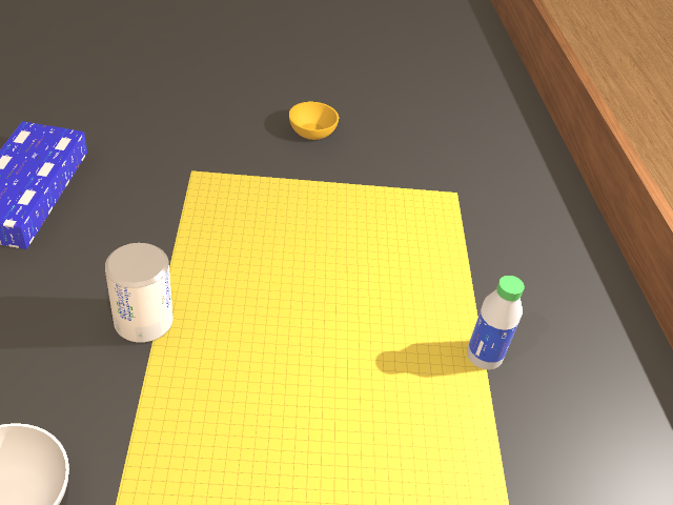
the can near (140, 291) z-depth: 88.8 cm
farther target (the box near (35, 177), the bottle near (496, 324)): the box
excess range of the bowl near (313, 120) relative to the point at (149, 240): 23.8 cm
